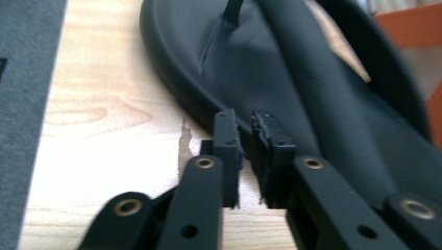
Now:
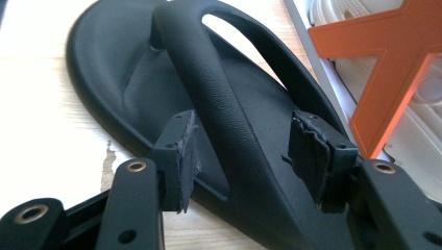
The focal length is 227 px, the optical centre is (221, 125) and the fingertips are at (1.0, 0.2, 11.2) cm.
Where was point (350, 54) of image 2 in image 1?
[422, 44]
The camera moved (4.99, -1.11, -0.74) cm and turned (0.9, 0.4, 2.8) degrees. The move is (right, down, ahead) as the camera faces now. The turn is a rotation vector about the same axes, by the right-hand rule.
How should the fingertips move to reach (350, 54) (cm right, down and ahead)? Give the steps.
Same point in image 1: (422, 44)
Lens distortion: small
Without the rotation = (422, 44) rotated by (-0.9, -0.4, -2.8) degrees = (414, 39)
Disparity in x = 414 - 350 = 64 px
Pixels from centre = 414 - 221 = 193 px
Depth = (focal length × move right - pixels from centre × move ahead) / disparity = (227 × 4.99 - 193 × (-0.74)) / 64 = (1132.73 - (-142.82)) / 64 = 1275.55 / 64 = 19.9 cm
Right of the camera = (x - centre x) × depth / focal length = (350 - 221) × 19.9 / 227 = 11.3 cm
Down from the camera = (y - centre y) × depth / focal length = (54 - 125) × 19.9 / 227 = -6.2 cm
From the fingertips = (right, down, depth) - fingertips = (11.3, -6.2, 19.9) - (1.0, 0.2, 11.2) = (10.3, -6.4, 8.7) cm
Would the fingertips close on that exact spot? no
